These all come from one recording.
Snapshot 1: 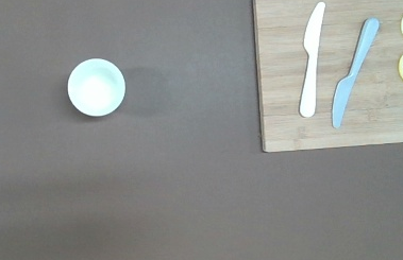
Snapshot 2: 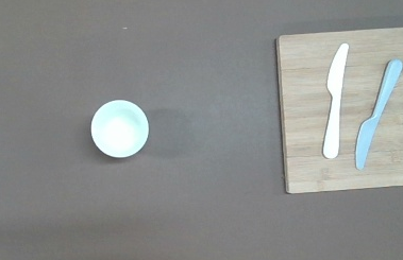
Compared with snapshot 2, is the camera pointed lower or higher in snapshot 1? lower
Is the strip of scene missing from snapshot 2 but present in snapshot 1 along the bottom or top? bottom
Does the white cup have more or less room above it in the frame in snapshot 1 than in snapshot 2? less
